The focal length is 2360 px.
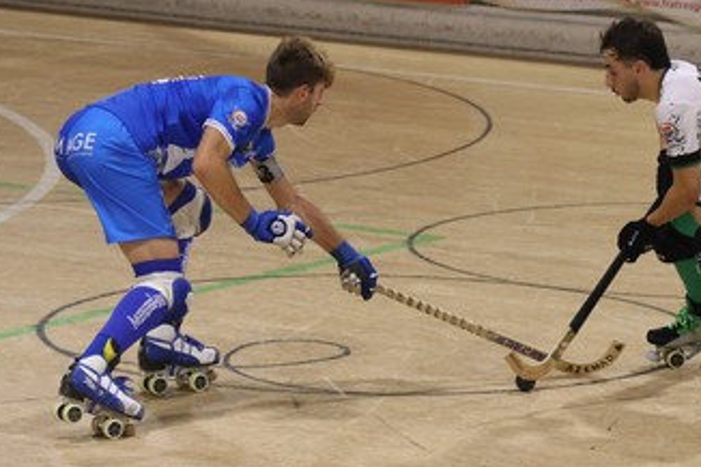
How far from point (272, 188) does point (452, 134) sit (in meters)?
5.81

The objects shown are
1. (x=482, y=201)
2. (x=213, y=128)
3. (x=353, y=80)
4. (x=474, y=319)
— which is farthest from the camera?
(x=353, y=80)

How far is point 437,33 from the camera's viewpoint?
712 inches

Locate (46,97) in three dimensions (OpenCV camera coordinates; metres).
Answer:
(-2.00, -0.89, 15.65)

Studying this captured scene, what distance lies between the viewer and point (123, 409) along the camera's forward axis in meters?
8.45

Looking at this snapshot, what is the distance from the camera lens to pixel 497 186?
1312 centimetres

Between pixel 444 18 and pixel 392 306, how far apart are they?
772cm

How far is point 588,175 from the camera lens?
44.2 feet

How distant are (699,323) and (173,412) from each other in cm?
225

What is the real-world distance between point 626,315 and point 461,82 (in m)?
6.44

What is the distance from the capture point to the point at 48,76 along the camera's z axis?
1649 cm

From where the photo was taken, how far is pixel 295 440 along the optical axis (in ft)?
27.8

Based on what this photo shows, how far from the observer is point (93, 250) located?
451 inches

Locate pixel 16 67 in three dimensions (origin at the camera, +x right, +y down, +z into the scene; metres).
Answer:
(-2.35, -1.17, 16.81)

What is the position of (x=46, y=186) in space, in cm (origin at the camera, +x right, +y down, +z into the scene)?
(-165, -26, 1292)

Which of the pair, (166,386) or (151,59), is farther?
(151,59)

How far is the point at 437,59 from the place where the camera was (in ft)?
58.0

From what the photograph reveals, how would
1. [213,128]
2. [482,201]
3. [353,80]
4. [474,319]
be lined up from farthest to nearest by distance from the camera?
[353,80]
[482,201]
[474,319]
[213,128]

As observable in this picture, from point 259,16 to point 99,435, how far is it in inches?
416

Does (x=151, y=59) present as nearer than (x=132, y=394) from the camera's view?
No

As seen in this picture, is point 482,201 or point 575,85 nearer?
point 482,201

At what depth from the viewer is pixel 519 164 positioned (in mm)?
13747

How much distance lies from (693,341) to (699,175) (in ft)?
3.34
